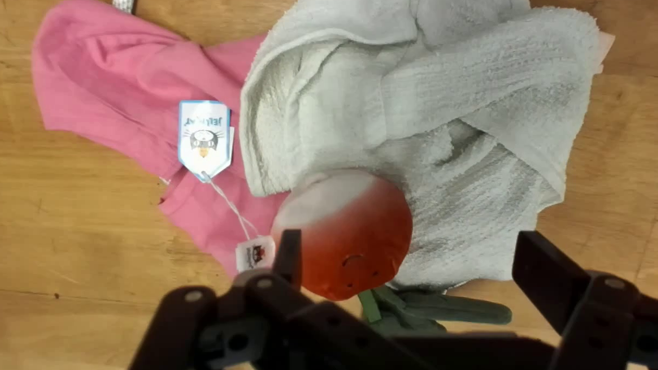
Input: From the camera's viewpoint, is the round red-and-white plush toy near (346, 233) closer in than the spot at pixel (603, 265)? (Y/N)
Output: Y
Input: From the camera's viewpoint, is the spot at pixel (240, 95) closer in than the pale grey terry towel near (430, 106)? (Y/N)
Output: N
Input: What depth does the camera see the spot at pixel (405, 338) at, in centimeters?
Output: 9.6
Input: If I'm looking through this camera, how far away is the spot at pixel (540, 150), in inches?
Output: 9.5
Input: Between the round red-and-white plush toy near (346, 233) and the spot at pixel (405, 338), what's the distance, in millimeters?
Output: 113
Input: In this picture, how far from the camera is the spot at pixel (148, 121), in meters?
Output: 0.267
